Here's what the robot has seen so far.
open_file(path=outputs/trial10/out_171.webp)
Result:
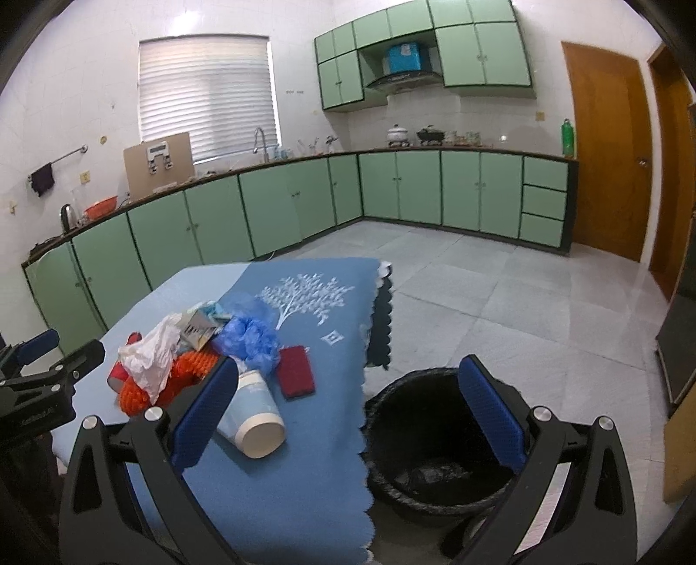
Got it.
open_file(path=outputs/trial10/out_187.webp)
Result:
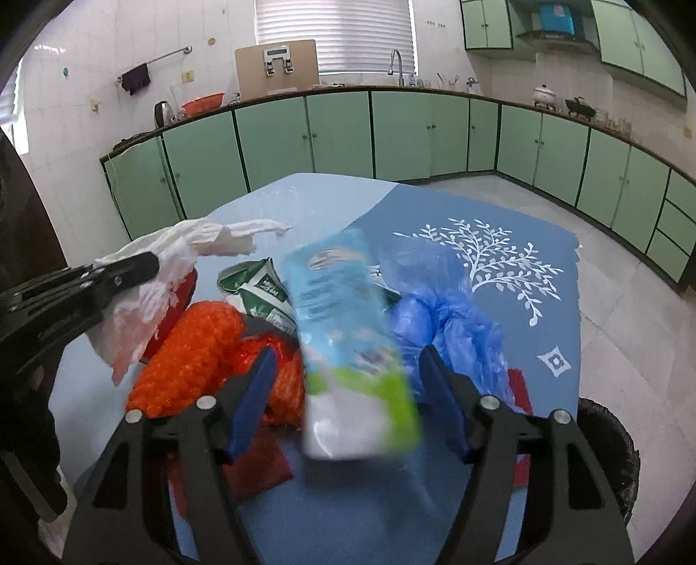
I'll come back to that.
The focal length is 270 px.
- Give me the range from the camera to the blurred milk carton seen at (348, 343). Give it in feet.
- Approximately 0.4 ft.
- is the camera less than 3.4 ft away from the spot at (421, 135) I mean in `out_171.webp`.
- No.
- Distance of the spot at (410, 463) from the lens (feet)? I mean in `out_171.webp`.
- Approximately 1.8 ft.
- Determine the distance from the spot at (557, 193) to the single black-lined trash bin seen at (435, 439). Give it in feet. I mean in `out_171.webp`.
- Approximately 6.2 ft.
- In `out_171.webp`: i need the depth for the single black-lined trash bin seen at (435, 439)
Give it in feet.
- Approximately 1.9 ft.
